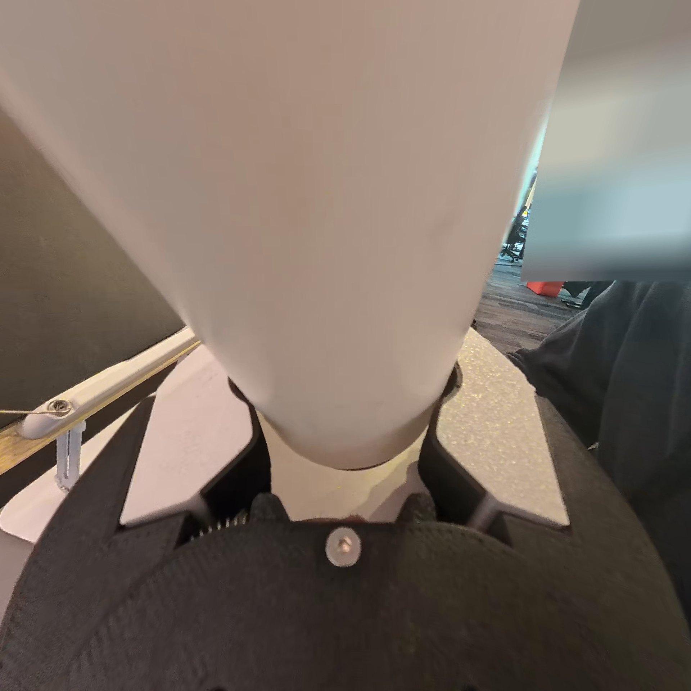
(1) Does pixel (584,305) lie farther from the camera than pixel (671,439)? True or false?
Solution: True
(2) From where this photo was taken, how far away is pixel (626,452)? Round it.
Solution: 11 inches
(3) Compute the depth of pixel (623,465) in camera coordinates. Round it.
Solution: 11 inches
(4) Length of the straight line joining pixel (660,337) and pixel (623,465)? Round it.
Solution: 5 inches
